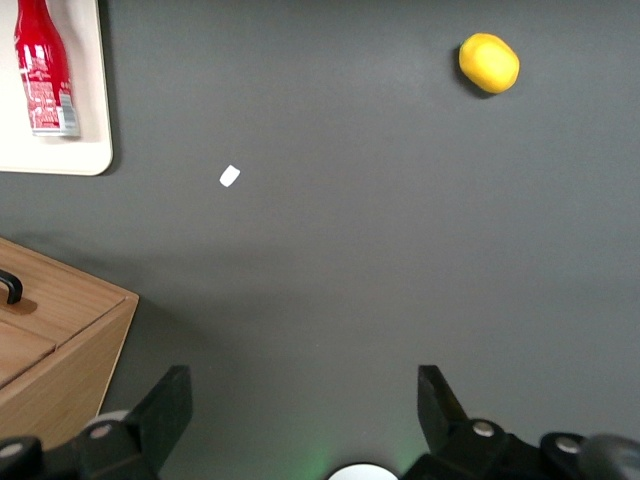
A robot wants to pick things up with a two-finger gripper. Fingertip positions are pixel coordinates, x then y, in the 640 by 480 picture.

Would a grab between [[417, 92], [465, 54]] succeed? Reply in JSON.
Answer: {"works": false, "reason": "finger_hits_object"}

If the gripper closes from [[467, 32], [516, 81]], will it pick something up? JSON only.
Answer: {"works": true}

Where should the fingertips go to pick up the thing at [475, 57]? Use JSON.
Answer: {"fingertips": [[464, 93], [507, 36]]}

